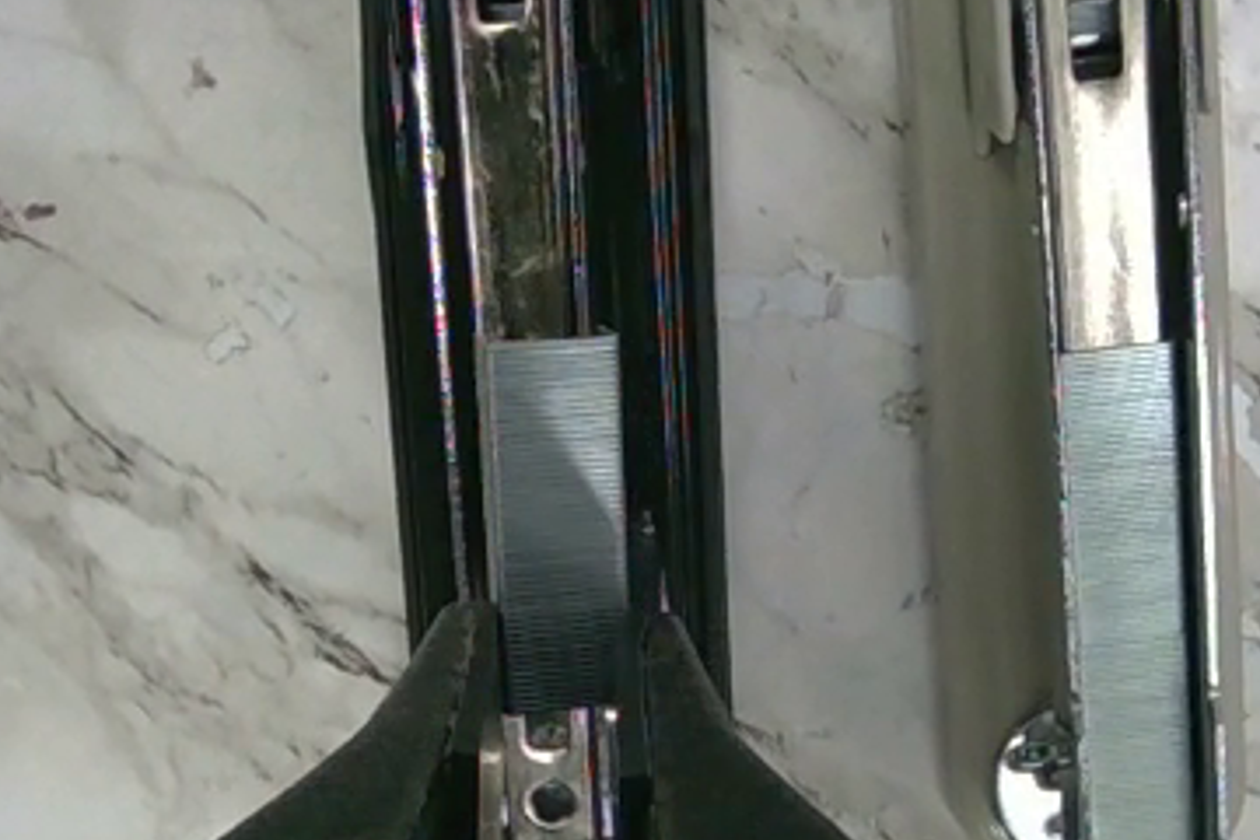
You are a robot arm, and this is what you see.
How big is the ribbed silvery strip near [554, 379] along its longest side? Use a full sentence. The estimate for the length of the ribbed silvery strip near [554, 379] is 3.7 centimetres.
